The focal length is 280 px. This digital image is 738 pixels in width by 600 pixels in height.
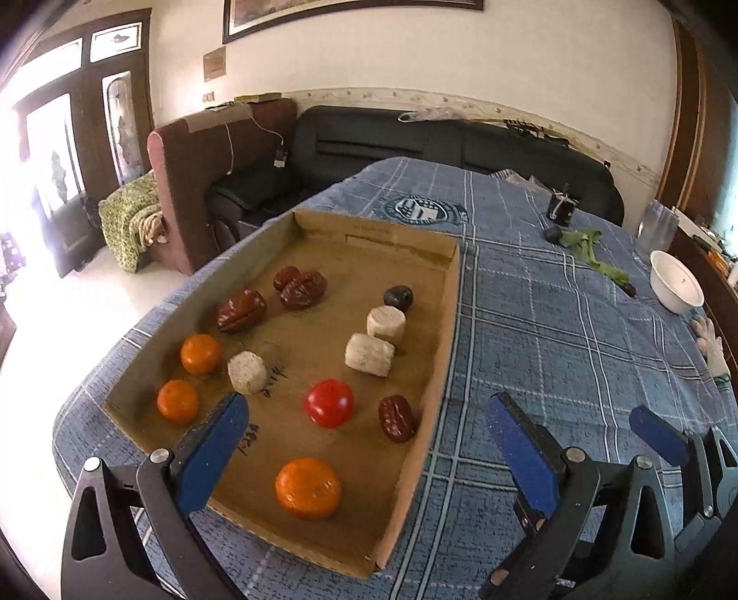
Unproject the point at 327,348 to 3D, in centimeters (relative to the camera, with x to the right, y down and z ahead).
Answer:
(-3.1, 3.0, 22.1)

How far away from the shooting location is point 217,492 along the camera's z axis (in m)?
0.131

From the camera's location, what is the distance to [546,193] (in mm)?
841

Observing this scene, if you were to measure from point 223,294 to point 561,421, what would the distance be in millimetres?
318

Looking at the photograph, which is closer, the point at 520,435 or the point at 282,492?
the point at 520,435

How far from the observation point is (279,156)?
4.600ft

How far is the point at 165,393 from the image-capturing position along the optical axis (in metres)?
0.150

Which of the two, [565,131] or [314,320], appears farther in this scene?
[565,131]

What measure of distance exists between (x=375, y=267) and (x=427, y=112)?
1.295 metres

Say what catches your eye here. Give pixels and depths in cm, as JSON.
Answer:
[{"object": "red tomato", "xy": [330, 403], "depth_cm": 16.1}, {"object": "shallow cardboard tray", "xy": [445, 342], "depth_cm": 19.9}, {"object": "dark plum", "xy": [398, 297], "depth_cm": 24.5}]

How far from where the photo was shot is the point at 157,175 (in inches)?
39.29

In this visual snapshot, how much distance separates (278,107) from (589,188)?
177.0 centimetres

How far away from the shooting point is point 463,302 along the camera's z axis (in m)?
0.276

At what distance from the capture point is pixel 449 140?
3.734 feet

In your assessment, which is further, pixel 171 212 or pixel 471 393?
pixel 171 212

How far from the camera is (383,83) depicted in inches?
49.42

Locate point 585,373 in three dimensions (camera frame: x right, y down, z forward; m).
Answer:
(0.212, 0.061, 0.211)

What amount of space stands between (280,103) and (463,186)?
58.78 inches
